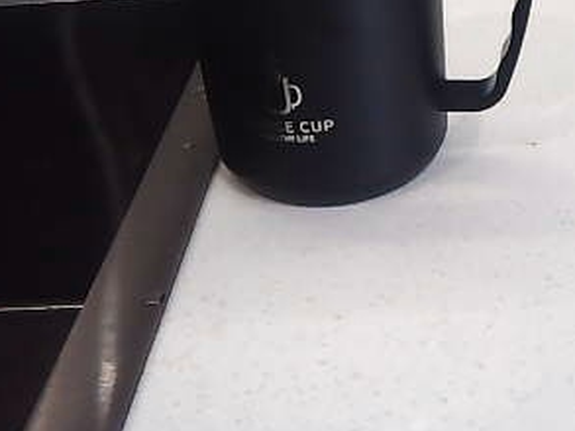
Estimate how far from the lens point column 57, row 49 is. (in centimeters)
47.6 centimeters
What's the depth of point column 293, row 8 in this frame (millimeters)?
253 millimeters
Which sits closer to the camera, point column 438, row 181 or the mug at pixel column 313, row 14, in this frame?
the mug at pixel column 313, row 14
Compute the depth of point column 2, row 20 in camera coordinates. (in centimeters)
48.3 centimeters
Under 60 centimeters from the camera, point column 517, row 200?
yes
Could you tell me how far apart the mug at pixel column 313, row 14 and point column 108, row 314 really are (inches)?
4.1 inches
